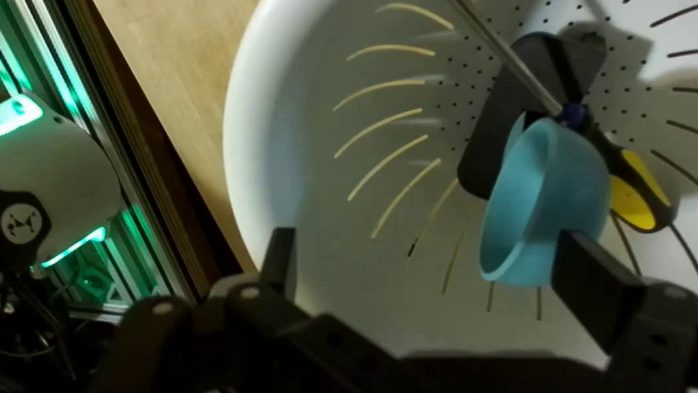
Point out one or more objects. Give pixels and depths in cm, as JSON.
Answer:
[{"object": "dark grey block", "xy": [501, 120], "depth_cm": 27.3}, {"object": "screwdriver", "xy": [494, 41], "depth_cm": 22.1}]

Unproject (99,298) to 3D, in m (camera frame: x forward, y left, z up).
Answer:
(0.677, 0.356, -0.146)

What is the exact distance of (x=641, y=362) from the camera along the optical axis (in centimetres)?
8.7

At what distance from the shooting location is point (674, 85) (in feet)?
0.839

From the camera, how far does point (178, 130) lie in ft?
1.394

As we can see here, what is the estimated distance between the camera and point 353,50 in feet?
0.776

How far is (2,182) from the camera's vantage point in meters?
0.456

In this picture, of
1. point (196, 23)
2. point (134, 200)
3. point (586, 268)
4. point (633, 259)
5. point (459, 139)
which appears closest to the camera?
point (586, 268)

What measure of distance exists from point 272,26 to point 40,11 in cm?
39.4

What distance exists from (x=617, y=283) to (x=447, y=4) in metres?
0.188

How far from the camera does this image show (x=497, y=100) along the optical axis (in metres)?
0.269

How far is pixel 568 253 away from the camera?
0.501ft

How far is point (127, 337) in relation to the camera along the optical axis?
0.316 ft

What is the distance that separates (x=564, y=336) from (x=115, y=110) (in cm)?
47.2

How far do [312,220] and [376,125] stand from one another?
0.080m

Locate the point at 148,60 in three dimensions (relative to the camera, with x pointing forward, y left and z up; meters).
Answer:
(0.395, 0.166, 0.113)

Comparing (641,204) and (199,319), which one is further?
(641,204)

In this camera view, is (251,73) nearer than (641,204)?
Yes
